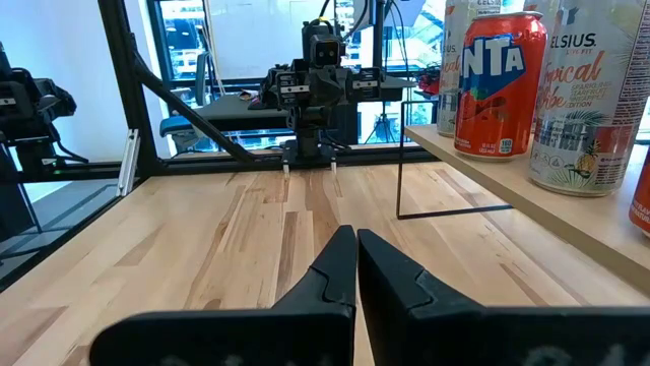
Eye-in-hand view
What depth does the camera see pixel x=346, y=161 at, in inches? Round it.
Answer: 31 inches
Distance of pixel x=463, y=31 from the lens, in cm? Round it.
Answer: 34 centimeters
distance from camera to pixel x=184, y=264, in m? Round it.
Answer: 0.42 meters
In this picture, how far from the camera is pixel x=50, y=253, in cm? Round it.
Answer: 45 centimeters
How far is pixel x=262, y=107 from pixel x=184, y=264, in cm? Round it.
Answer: 90 centimeters
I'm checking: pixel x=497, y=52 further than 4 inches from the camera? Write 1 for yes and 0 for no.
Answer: 1
